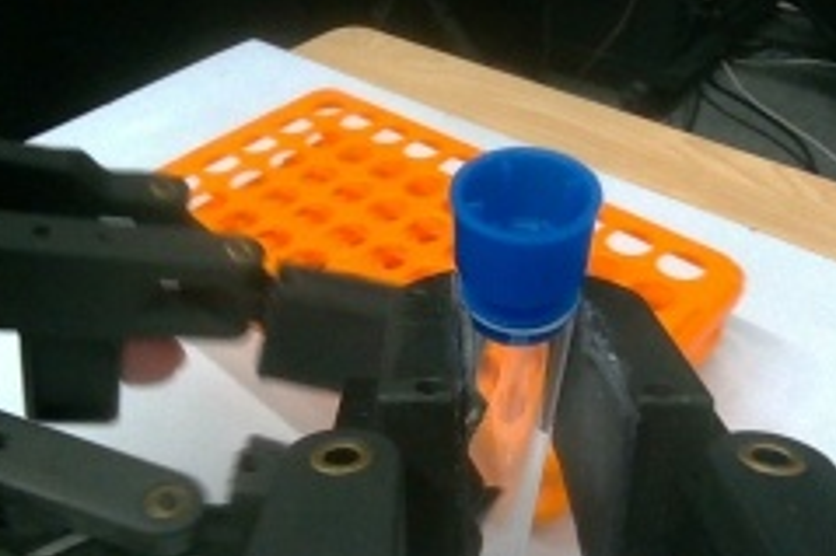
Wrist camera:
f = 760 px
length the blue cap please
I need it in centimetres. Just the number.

1.9

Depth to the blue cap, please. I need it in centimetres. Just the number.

7.3

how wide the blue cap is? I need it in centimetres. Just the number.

1.2

